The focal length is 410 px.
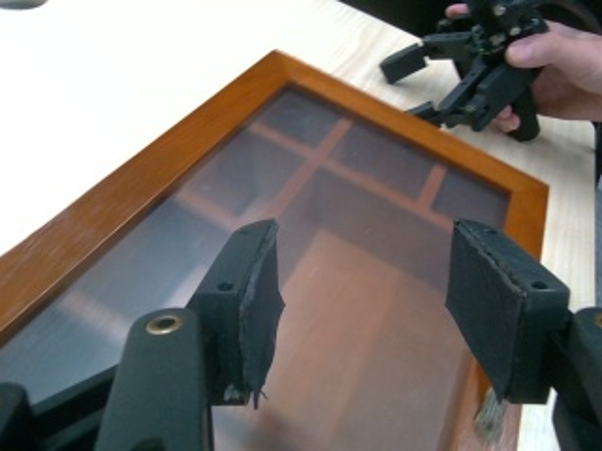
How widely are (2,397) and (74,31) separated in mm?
369

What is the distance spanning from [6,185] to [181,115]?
11.8cm

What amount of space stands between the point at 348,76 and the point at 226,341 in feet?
1.16

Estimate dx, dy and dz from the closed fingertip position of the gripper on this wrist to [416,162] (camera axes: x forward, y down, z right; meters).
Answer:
(0.188, -0.055, 0.070)

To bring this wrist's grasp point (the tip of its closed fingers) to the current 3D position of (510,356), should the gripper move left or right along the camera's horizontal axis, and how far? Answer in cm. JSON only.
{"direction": "right", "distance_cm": 2.3}

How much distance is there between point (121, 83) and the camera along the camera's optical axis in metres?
0.32

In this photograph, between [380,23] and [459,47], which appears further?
[380,23]

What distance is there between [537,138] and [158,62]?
0.35 metres

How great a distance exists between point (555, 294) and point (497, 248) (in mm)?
19

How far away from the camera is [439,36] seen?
35.6cm

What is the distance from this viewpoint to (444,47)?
1.140ft

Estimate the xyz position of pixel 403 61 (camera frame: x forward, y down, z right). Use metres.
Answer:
(0.373, -0.153, 0.095)

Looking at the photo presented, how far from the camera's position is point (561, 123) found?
415 mm

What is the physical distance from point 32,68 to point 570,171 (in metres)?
0.46

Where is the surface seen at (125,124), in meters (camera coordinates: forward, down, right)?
(0.291, -0.070, -0.122)

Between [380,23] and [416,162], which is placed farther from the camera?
[380,23]

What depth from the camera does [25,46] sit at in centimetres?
32.0

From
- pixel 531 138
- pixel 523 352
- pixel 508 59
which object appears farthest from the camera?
pixel 531 138

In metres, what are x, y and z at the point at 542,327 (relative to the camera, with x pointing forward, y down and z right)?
(0.070, 0.018, 0.043)

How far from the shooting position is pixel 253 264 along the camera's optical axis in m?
0.09

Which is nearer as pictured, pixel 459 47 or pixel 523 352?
pixel 523 352

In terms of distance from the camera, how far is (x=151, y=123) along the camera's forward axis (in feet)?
0.97

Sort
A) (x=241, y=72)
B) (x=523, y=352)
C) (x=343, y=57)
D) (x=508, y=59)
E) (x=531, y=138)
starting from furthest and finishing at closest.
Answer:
(x=343, y=57), (x=531, y=138), (x=241, y=72), (x=508, y=59), (x=523, y=352)

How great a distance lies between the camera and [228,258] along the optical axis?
0.09 metres

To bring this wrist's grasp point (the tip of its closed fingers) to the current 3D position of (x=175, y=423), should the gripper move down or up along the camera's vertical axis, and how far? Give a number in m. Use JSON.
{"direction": "down", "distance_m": 0.017}

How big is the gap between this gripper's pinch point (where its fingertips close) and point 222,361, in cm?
5.1

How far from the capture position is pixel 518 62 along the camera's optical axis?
27.7cm
